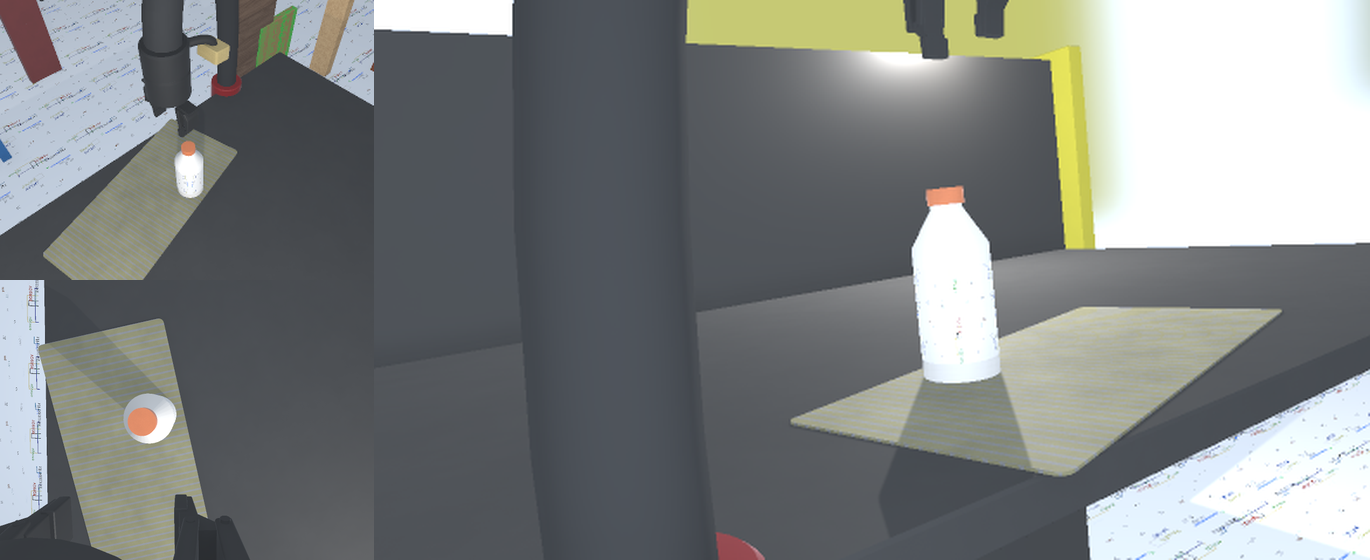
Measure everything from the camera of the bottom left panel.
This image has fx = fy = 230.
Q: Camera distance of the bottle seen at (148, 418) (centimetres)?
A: 24.1
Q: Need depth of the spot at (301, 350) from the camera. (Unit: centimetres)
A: 39.0
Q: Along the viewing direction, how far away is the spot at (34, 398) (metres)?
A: 1.259
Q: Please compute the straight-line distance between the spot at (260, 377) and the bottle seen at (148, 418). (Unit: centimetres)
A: 23.7
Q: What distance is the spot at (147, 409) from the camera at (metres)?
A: 0.242
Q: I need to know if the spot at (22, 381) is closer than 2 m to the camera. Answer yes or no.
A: yes
